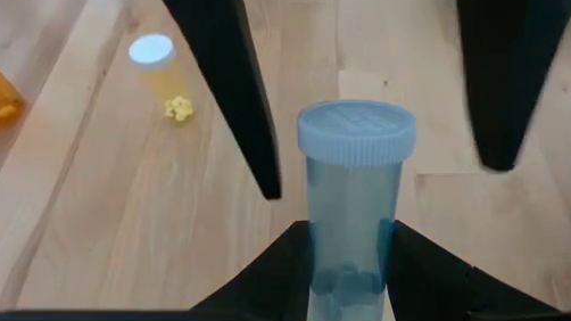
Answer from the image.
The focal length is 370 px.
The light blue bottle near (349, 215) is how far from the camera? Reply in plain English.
Estimated at 0.083 metres.
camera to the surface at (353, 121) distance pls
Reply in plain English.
Approximately 0.080 metres.
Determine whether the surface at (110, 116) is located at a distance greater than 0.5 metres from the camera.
nope
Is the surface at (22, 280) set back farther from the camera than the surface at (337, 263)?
yep
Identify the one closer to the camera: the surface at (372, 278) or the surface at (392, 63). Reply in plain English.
The surface at (372, 278) is closer.
